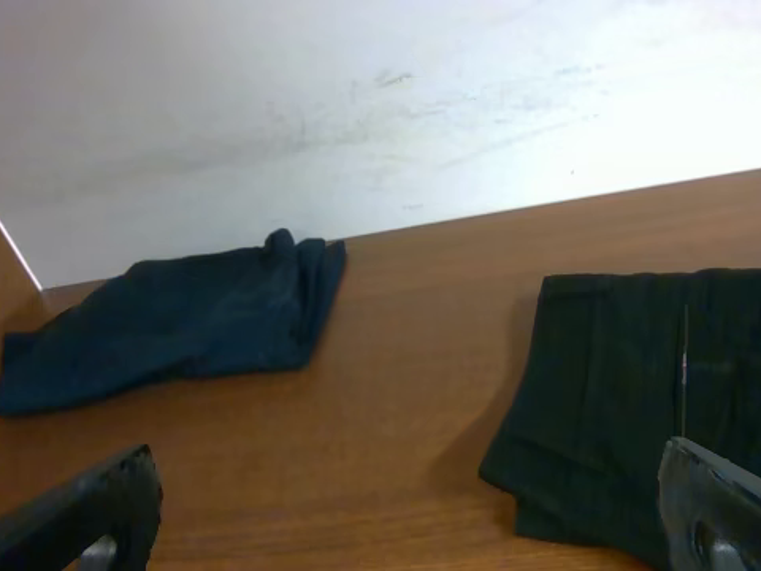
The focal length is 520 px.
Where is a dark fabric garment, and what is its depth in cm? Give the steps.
Pixel: (217, 314)
Endpoints: (4, 347), (336, 291)
Apparent size = √((336 - 4)² + (347 - 291)²) = 337 px
Physical size ≈ 32.1 cm
Distance from the camera = focal length · physical size / apparent size = 520 · 32.1 / 337 = 49.5 cm
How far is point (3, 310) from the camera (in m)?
0.650
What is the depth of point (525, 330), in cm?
41.4
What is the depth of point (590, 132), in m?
0.576
